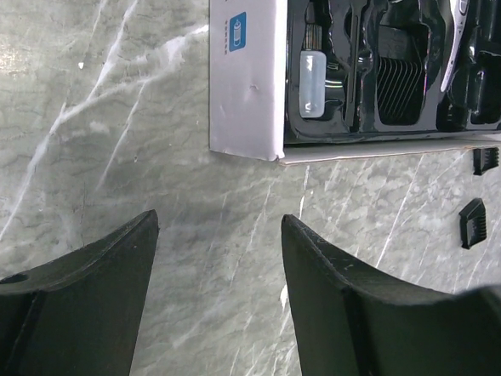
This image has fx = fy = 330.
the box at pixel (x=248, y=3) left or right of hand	right
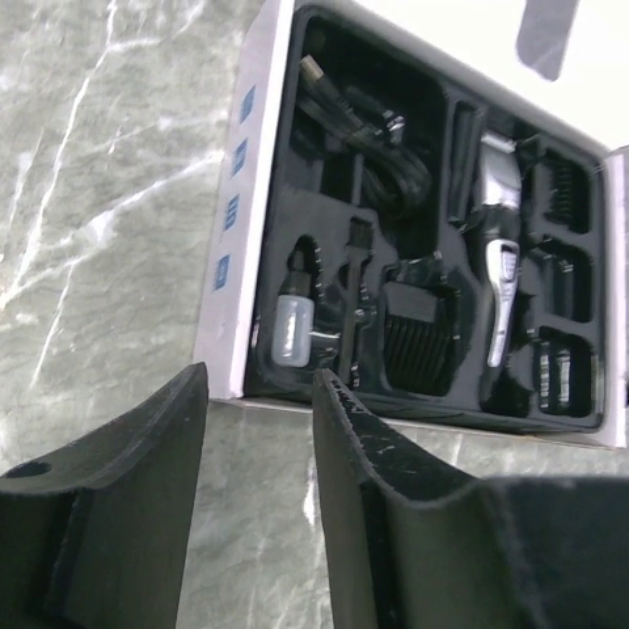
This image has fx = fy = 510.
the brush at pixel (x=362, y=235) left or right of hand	right
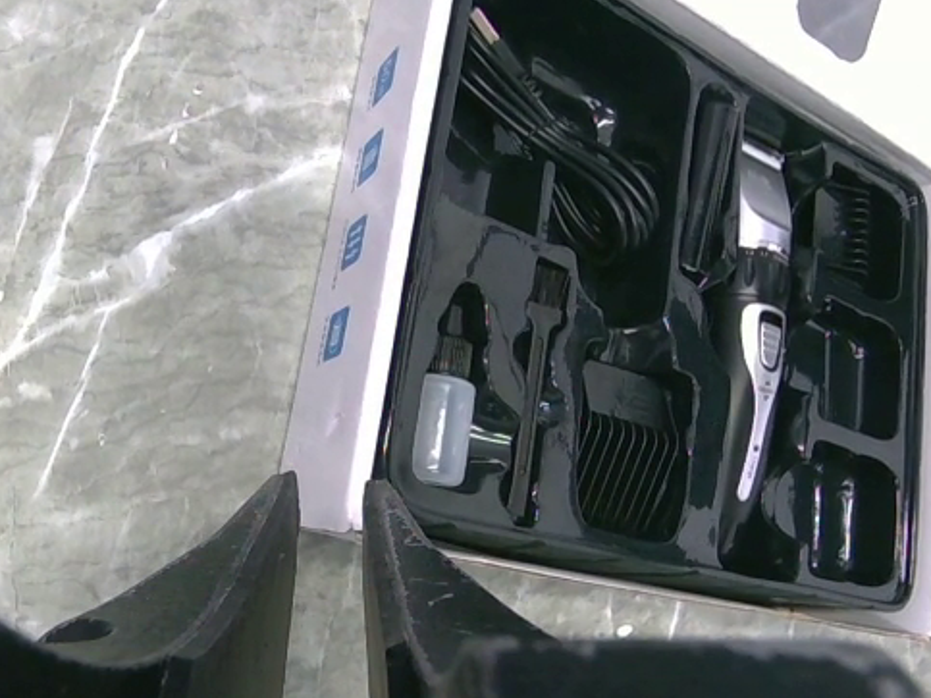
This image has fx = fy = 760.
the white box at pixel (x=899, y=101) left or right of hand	right
